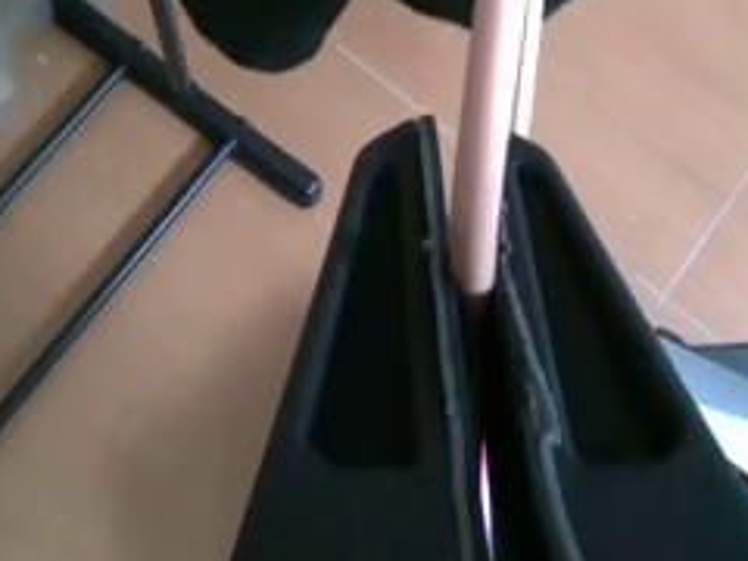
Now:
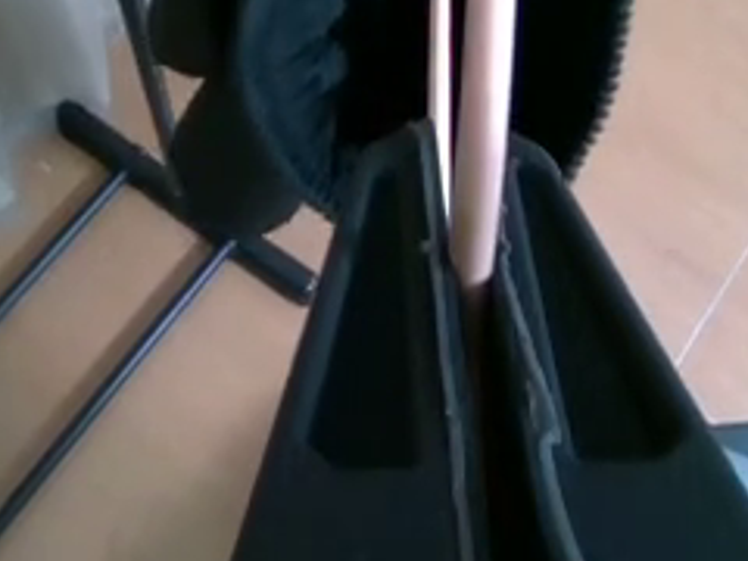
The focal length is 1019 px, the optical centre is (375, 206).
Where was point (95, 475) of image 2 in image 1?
[94, 372]
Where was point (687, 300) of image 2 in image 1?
[691, 213]
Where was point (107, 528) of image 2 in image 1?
[106, 425]
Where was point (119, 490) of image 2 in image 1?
[119, 388]
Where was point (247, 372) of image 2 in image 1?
[247, 274]
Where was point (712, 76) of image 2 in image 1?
out of view
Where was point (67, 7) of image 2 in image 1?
out of view
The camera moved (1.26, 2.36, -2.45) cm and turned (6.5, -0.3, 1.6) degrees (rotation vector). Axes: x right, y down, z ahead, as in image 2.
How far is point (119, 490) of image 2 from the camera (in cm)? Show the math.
In image 1: (119, 388)
Lens distortion: small
Corrected for the turn = (119, 388) rotated by (-6.5, 0.3, -1.6) degrees = (125, 517)
Disparity in y = 517 - 490 = 27 px
Pixels from centre = 517 - 206 = 311 px
Depth = (focal length * move down - pixels from centre * move ahead) / disparity = (1019 * 2.36 - 311 * (-2.45)) / 27 = (2404.84 - (-761.95)) / 27 = 3166.79 / 27 = 117.3 cm
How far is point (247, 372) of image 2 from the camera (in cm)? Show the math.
In image 1: (247, 274)
Lens distortion: small
Corrected for the turn = (247, 274) rotated by (-6.5, 0.3, -1.6) degrees = (254, 395)
Disparity in y = 395 - 372 = 23 px
Pixels from centre = 395 - 206 = 189 px
Depth = (focal length * move down - pixels from centre * move ahead) / disparity = (1019 * 2.36 - 189 * (-2.45)) / 23 = (2404.84 - (-463.05)) / 23 = 2867.89 / 23 = 124.7 cm
